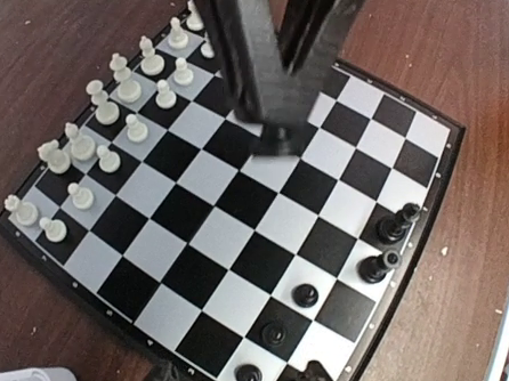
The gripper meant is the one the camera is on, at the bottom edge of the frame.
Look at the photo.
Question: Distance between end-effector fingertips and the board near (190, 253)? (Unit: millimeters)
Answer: 157 millimeters

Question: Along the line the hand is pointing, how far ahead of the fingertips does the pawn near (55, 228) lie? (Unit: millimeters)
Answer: 148 millimeters

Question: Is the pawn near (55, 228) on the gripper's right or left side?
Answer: left

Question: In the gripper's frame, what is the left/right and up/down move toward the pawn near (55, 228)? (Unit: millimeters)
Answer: left 128 millimeters, then down 47 millimeters

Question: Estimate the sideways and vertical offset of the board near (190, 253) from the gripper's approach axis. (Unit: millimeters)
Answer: left 31 millimeters, then down 59 millimeters

